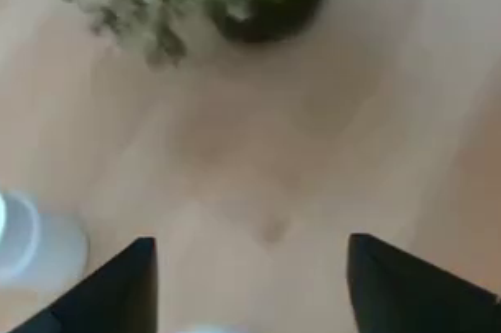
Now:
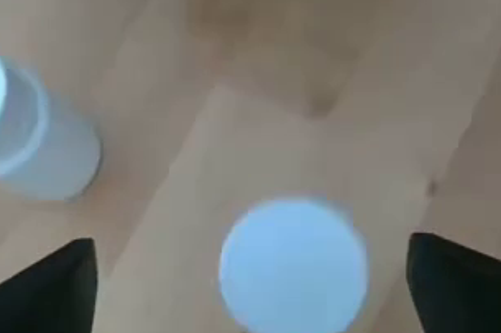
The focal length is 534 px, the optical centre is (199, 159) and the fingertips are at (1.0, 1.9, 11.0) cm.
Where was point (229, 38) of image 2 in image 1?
[203, 167]
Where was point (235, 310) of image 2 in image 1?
out of view
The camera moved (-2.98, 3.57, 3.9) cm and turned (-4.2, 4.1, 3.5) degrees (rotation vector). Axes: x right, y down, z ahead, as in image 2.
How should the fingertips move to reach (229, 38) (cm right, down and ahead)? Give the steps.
Match in image 1: (203, 167)
Lens distortion: small
With the camera's turn undone = (203, 167) rotated by (4.2, -4.1, -3.5) degrees = (164, 129)
Disparity in y = 129 - 38 = 91 px
Pixels from centre = 129 - 159 = -30 px
Depth = (focal length * move down - pixels from centre * move ahead) / disparity = (534 * 3.57 - (-30) * 3.9) / 91 = (1906.38 - (-117)) / 91 = 2023.38 / 91 = 22.2 cm
Right of the camera = (x - centre x) * depth / focal length = (229 - 199) * 22.2 / 534 = 1.2 cm
Down from the camera = (y - centre y) * depth / focal length = (38 - 159) * 22.2 / 534 = -5.0 cm
From the fingertips = (right, down, depth) - fingertips = (1.2, -5.0, 22.2) - (1.0, 1.9, 11.0) = (0.2, -6.9, 11.2) cm
Is that point where the fingertips would close? no
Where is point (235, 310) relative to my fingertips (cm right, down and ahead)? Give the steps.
Match in image 1: out of view, so can't triangulate
Depth: about 12.9 cm
Right of the camera = (x - centre x) * depth / focal length = (235 - 199) * 12.9 / 534 = 0.9 cm
Down from the camera = (y - centre y) * depth / focal length = (310 - 159) * 12.9 / 534 = 3.6 cm
From the fingertips = (right, down, depth) - fingertips = (0.9, 3.6, 12.9) - (1.0, 1.9, 11.0) = (-0.1, 1.7, 1.9) cm
Is that point where the fingertips would close? no
